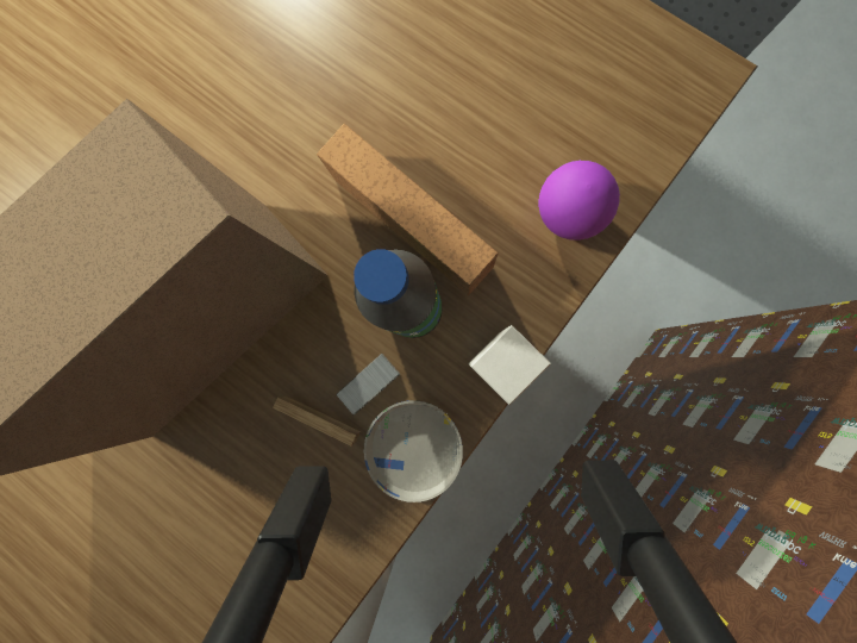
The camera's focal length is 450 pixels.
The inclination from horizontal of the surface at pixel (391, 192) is 0 degrees.
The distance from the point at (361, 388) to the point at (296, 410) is 61 mm.
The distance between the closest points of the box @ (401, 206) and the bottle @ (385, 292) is 16 mm.
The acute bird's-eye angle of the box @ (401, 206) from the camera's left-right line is 42 degrees.
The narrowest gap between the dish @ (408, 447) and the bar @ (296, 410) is 9 mm.
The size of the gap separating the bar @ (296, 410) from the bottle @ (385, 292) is 98 mm.
